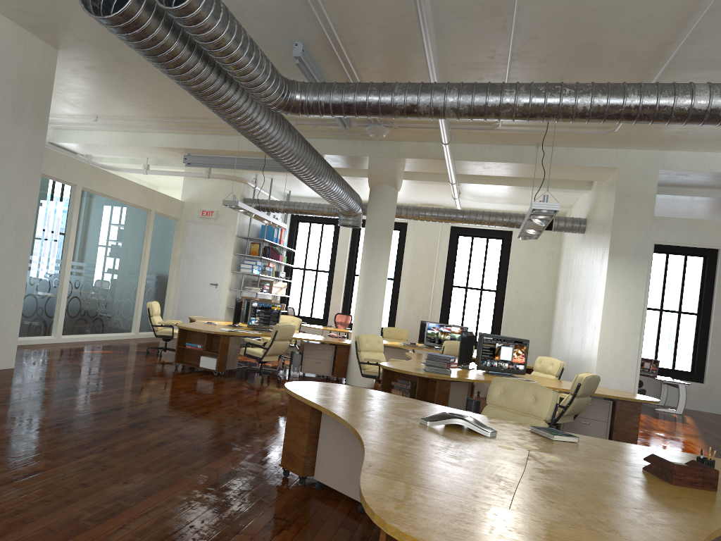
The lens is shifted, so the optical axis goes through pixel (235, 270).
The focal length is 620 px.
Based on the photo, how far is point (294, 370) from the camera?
38.0ft

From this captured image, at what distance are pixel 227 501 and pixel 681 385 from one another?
13495mm

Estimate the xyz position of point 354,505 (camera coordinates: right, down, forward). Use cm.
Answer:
(89, 175, 466)

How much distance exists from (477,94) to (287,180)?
10.7m

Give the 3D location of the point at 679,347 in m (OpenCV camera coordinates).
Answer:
(16.19, 2.82, 22.80)

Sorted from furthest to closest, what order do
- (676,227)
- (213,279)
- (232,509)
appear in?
(213,279) → (676,227) → (232,509)

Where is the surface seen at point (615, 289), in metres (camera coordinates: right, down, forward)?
(5.90, 0.29, 9.71)

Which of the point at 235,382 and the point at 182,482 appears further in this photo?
the point at 235,382

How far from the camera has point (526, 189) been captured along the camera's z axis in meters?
12.9

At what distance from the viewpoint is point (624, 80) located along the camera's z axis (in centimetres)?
720

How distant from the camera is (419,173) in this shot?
13.5 m

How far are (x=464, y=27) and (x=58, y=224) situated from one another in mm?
7872

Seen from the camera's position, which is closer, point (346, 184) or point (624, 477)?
point (624, 477)

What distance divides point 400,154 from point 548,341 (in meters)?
8.27

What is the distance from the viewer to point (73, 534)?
3.52 metres

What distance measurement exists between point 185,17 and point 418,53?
3.71 m

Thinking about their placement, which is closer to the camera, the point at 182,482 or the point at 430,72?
the point at 182,482

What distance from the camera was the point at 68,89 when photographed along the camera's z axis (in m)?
10.6

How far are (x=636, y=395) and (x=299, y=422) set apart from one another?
20.1 feet

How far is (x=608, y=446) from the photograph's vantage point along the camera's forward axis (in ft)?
14.3

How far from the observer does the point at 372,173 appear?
1133 centimetres

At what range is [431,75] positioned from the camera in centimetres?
666

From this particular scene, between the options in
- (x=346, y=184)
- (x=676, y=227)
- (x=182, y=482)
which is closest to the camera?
(x=182, y=482)
